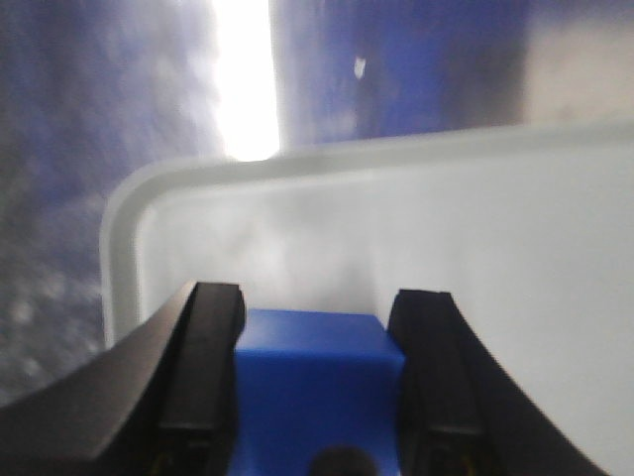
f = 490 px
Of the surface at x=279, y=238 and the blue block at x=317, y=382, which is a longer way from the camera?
the surface at x=279, y=238
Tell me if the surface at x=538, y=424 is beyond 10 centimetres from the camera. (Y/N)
N
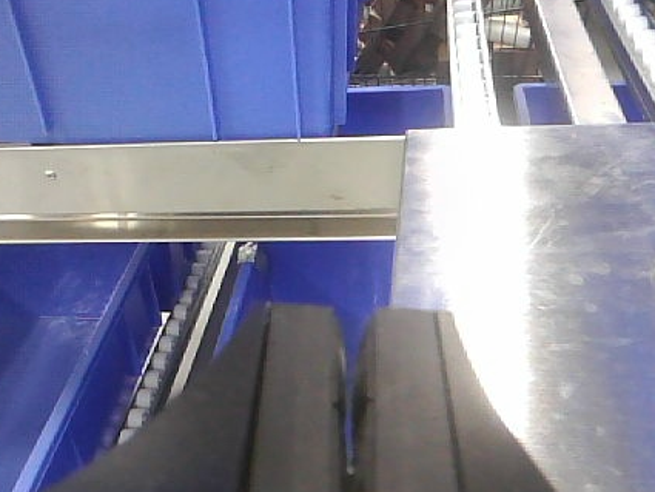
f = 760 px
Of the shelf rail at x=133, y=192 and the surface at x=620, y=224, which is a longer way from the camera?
the shelf rail at x=133, y=192
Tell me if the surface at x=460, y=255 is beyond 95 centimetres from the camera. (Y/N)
N
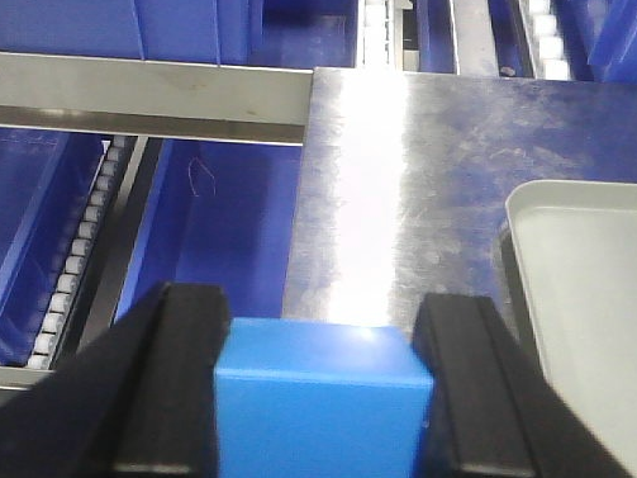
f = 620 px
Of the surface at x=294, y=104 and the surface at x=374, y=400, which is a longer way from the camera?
the surface at x=294, y=104
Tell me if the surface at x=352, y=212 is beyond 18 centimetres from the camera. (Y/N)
Y
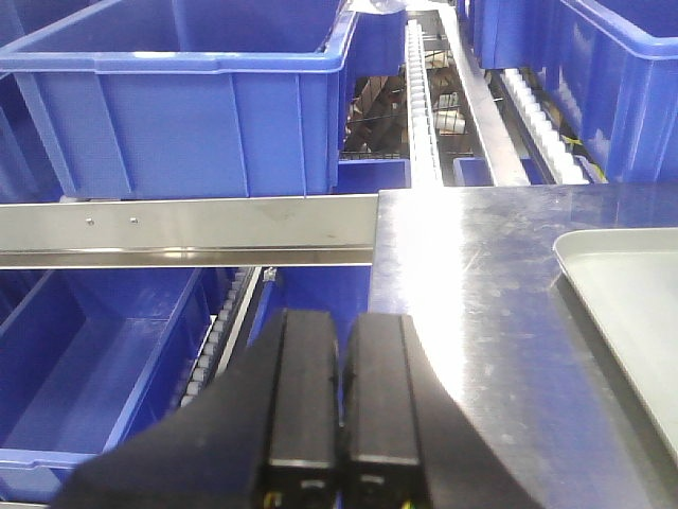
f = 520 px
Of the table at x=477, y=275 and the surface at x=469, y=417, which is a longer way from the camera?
the table at x=477, y=275
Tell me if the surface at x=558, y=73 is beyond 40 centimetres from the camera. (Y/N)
Y
